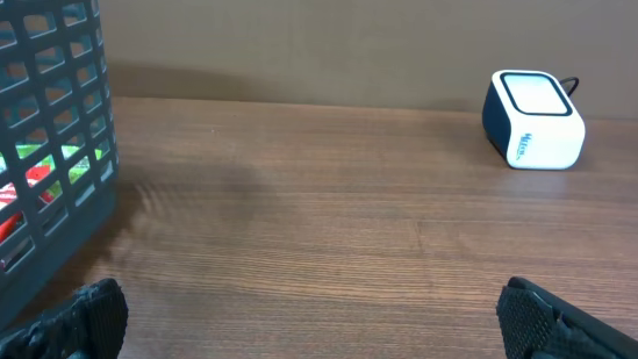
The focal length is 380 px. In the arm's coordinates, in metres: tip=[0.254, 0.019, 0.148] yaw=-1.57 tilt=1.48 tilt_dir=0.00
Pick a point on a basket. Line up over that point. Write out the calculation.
Basket: at (28, 130)
Where the gripper would land: below the picture
Error right in the picture ≈ -0.183 m
Error up in the picture ≈ 0.152 m
Picture right, in the arm's axes = (cos(yaw), sin(yaw)) = (cos(-1.57), sin(-1.57)) = (0.001, -1.000)
Picture up, in the arm's axes = (-sin(yaw), cos(yaw)) = (1.000, 0.001)
Move = error right · picture right + error up · picture up = -0.183 · (0.001, -1.000) + 0.152 · (1.000, 0.001) = (0.152, 0.183) m
Goal = tip + move = (0.254, 0.019) + (0.152, 0.183) = (0.406, 0.202) m
Distance to move = √(0.152² + 0.183²) = 0.238 m
Lined up before the move (within 0.02 m)? 0.238 ≥ 0.02, so no
